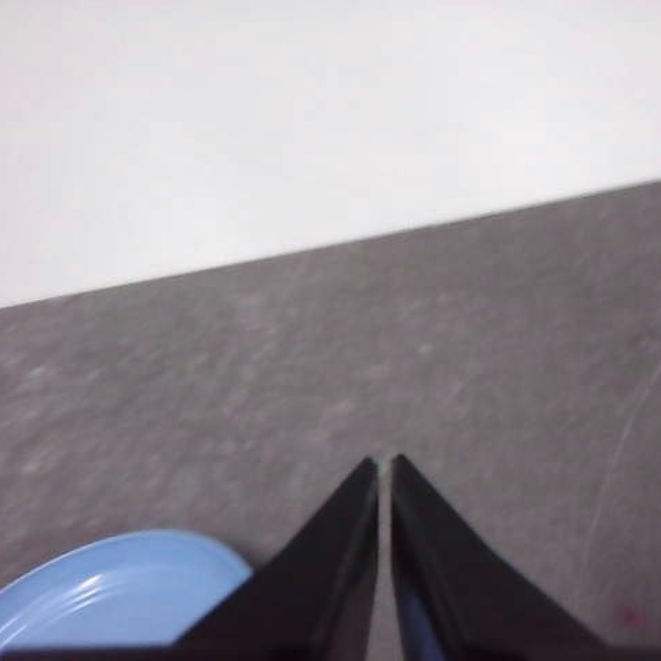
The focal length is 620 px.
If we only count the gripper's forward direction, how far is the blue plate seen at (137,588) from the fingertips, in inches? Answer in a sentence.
The blue plate seen at (137,588) lies ahead of the gripper tips, along the gripper axis, by 6.7 inches.
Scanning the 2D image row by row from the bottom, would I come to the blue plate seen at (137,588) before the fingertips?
Yes.
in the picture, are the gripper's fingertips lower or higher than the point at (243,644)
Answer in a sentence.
The gripper's fingertips are higher in the picture.
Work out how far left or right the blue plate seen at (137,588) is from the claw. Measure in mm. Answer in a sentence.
Compared with the fingertips, the blue plate seen at (137,588) sits off to the side by 138 millimetres to the left.
